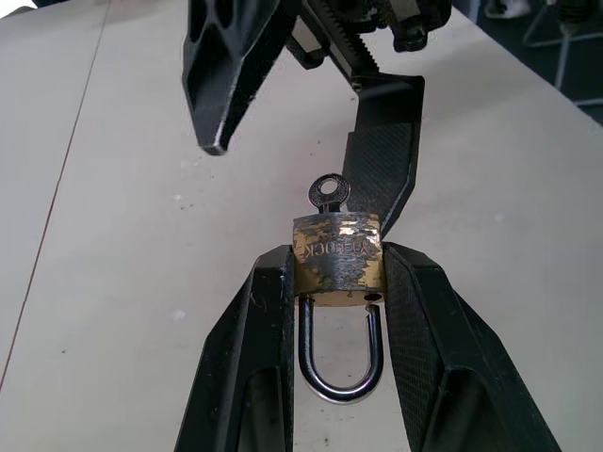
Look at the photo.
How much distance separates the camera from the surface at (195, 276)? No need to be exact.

approx. 22 centimeters

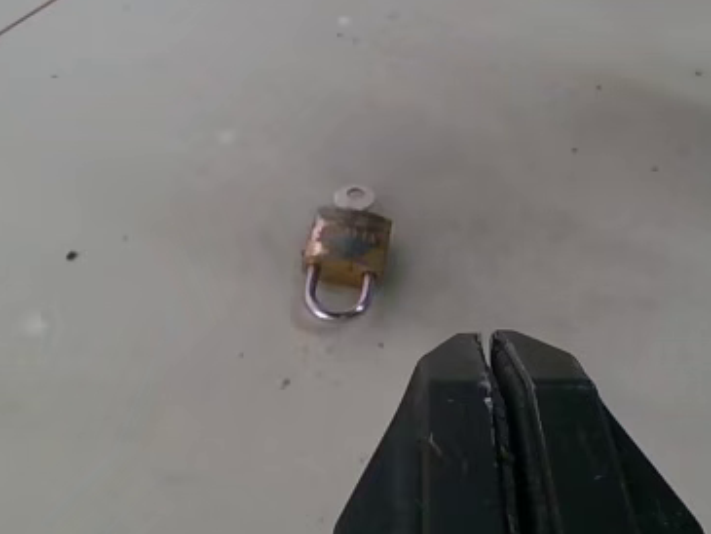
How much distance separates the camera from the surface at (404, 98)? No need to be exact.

approx. 30 centimeters

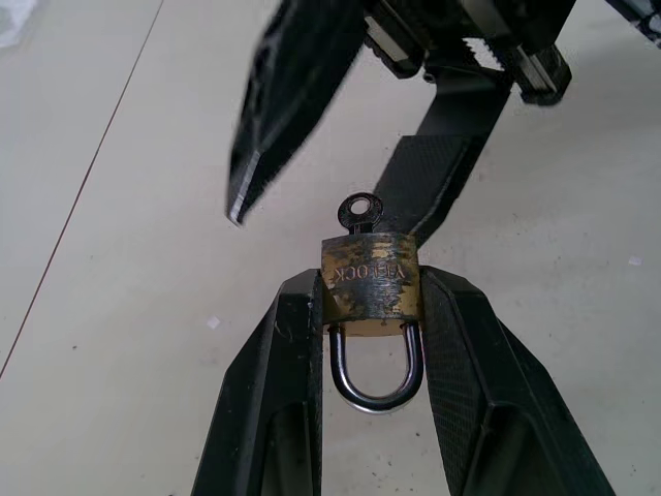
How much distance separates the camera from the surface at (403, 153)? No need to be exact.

approx. 12 centimeters

